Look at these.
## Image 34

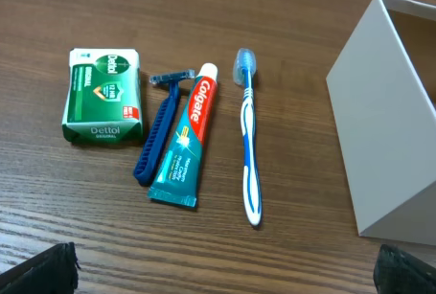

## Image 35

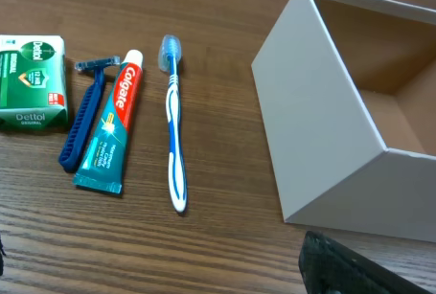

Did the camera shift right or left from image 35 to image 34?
left
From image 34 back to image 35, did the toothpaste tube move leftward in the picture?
yes
